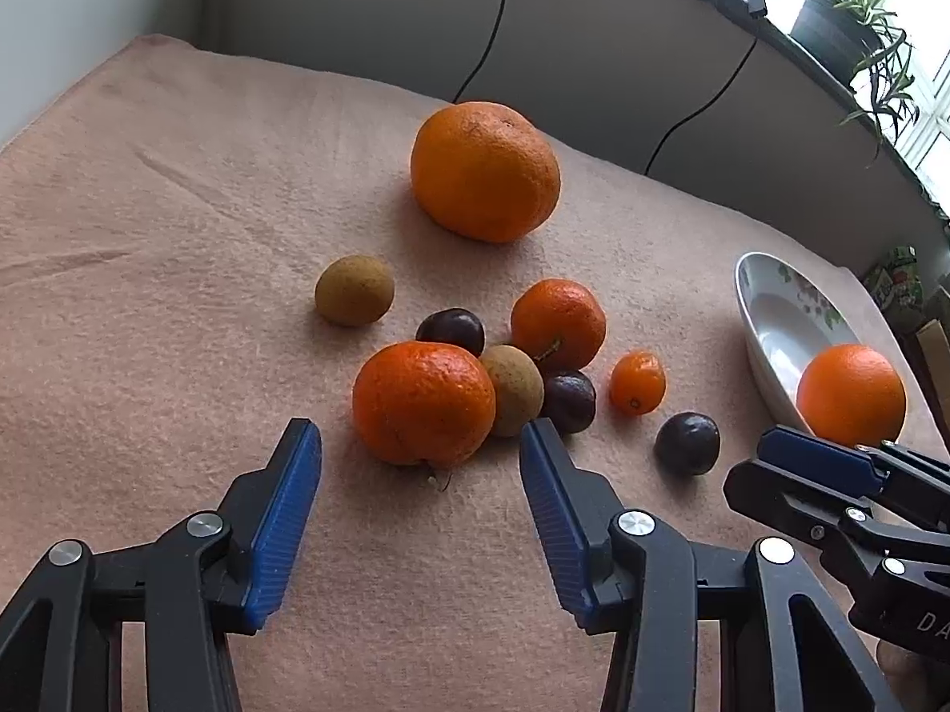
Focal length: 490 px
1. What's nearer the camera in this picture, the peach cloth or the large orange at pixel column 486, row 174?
Should be the peach cloth.
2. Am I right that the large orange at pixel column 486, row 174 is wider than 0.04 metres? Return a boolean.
True
